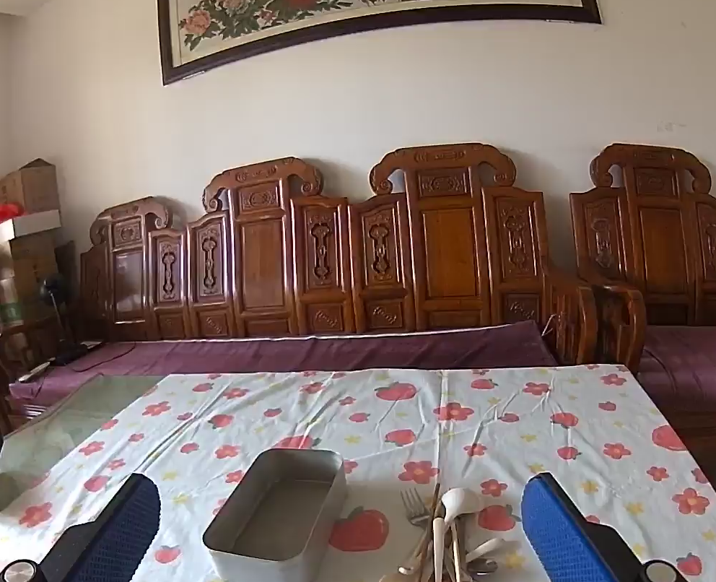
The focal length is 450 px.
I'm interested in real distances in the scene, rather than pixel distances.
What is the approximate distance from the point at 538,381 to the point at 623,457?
0.940ft

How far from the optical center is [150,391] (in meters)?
0.967

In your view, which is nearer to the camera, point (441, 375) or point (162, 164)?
point (441, 375)

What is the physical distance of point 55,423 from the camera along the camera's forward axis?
83.2 centimetres

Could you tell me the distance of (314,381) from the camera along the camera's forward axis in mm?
934

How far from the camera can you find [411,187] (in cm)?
156.7

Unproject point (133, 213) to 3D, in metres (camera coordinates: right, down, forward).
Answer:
(-1.028, -0.390, 1.864)

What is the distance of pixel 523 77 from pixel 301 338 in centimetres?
127.7

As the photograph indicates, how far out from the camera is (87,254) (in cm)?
194.9

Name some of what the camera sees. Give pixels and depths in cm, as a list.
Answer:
- tin (273,537): 47.3 cm

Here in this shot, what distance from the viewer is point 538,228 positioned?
1458 mm

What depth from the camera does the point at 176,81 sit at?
1.725 metres

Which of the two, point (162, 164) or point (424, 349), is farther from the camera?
point (162, 164)

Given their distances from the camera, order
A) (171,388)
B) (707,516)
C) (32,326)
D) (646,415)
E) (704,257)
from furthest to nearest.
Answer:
1. (32,326)
2. (704,257)
3. (171,388)
4. (646,415)
5. (707,516)

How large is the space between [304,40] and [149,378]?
1371 mm

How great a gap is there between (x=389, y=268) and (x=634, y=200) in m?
0.951

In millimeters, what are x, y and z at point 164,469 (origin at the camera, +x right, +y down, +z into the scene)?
(-317, 284, 635)

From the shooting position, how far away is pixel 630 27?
4.136 feet
